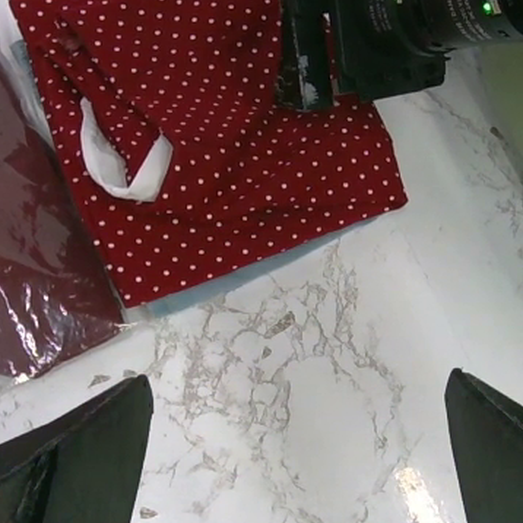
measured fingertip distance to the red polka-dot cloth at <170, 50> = 0.325 m
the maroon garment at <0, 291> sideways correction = Left: 0.190 m
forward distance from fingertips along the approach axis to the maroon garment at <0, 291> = 0.161 m
